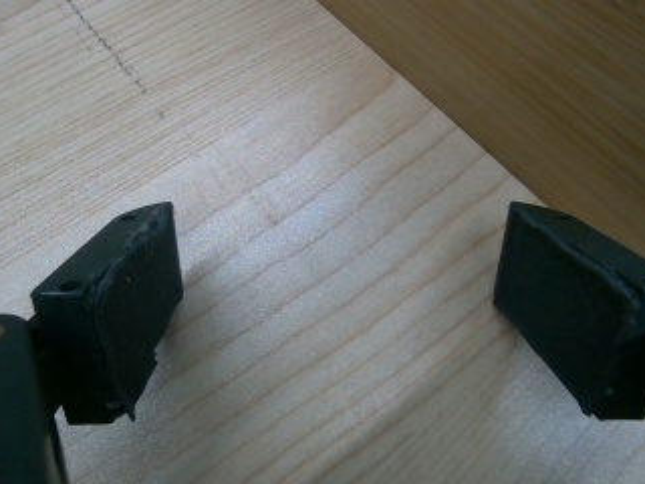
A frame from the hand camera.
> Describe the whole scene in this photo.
Two dark gripper fingers are held apart, one on each side of the view, above a pale surface with wood grain. A darker brown wood-grained area fills the upper right corner. Nothing is held between the fingers.
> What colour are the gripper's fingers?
The gripper's fingers are black.
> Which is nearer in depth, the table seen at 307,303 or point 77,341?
point 77,341
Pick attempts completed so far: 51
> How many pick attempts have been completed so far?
51 pick attempts
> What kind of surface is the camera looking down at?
It is looking down at a light wooden surface with visible grain.
